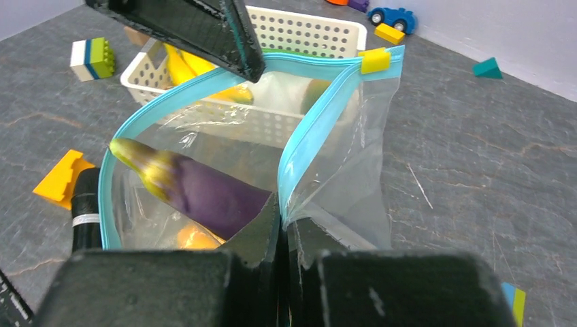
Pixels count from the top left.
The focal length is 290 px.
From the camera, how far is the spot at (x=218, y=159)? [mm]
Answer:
401 mm
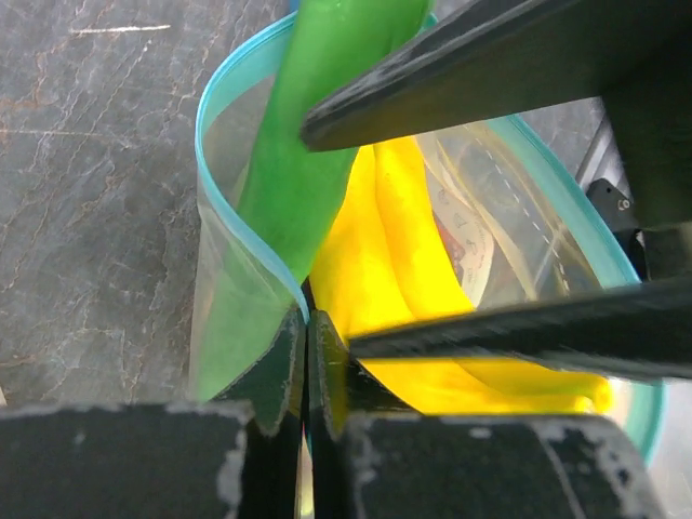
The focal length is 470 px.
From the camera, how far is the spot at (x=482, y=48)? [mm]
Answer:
81 mm
